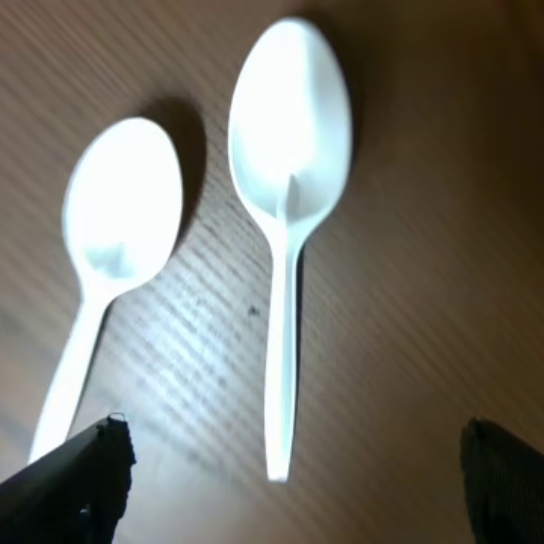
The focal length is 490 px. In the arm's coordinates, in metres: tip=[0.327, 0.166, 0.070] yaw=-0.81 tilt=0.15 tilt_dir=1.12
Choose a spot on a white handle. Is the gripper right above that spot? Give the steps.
White handle: pixel (281, 333)
Going straight down, the gripper lands at: (301, 297)
Error right in the picture ≈ -0.007 m
Error up in the picture ≈ -0.014 m
Picture right, in the arm's axes = (cos(yaw), sin(yaw)) = (cos(-0.81), sin(-0.81)) = (0.689, -0.724)
Picture up, in the arm's axes = (-sin(yaw), cos(yaw)) = (0.724, 0.689)
Move = error right × picture right + error up × picture up = -0.007 × (0.689, -0.724) + (-0.014) × (0.724, 0.689) = (-0.015, -0.005) m
Goal = tip + move = (0.327, 0.166) + (-0.015, -0.005) = (0.312, 0.161) m
Distance to move = √((-0.015)² + (-0.005)²) = 0.016 m
Lined up (within 0.02 m)? 0.016 < 0.02, so yes
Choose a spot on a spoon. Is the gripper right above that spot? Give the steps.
Spoon: pixel (289, 133)
Going straight down, the gripper lands at: (301, 297)
Error right in the picture ≈ -0.005 m
Error up in the picture ≈ 0.056 m
Picture right, in the arm's axes = (cos(yaw), sin(yaw)) = (cos(-0.81), sin(-0.81)) = (0.689, -0.724)
Picture up, in the arm's axes = (-sin(yaw), cos(yaw)) = (0.724, 0.689)
Move = error right × picture right + error up × picture up = -0.005 × (0.689, -0.724) + 0.056 × (0.724, 0.689) = (0.037, 0.042) m
Goal = tip + move = (0.327, 0.166) + (0.037, 0.042) = (0.364, 0.208) m
Distance to move = √(0.037² + 0.042²) = 0.056 m
Lined up (within 0.02 m)? 0.056 ≥ 0.02, so no
